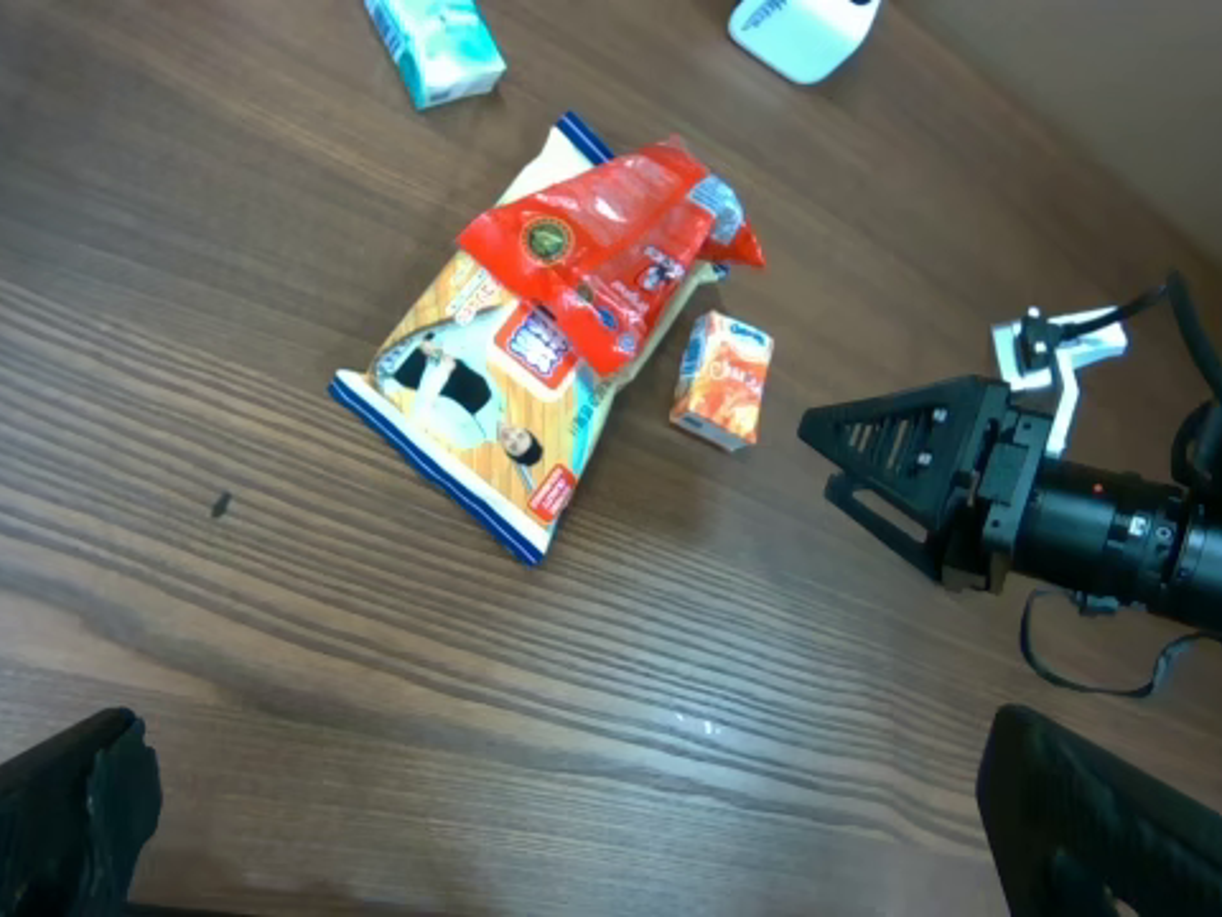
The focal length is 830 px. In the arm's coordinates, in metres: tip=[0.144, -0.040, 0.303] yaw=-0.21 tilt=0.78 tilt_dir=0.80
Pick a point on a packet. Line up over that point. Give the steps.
Packet: pixel (479, 393)
Going straight down, the gripper lands at: (234, 643)
Error right in the picture ≈ 0.102 m
Error up in the picture ≈ 0.122 m
Picture right, in the arm's axes = (cos(yaw), sin(yaw)) = (cos(-0.21), sin(-0.21)) = (0.978, -0.208)
Picture up, in the arm's axes = (-sin(yaw), cos(yaw)) = (0.208, 0.978)
Move = error right × picture right + error up × picture up = 0.102 × (0.978, -0.208) + 0.122 × (0.208, 0.978) = (0.125, 0.098) m
New position = tip + move = (0.144, -0.040) + (0.125, 0.098) = (0.269, 0.058) m
Distance to move = √(0.125² + 0.098²) = 0.159 m
Lined up to begin with (within 0.02 m)? 0.159 ≥ 0.02, so no
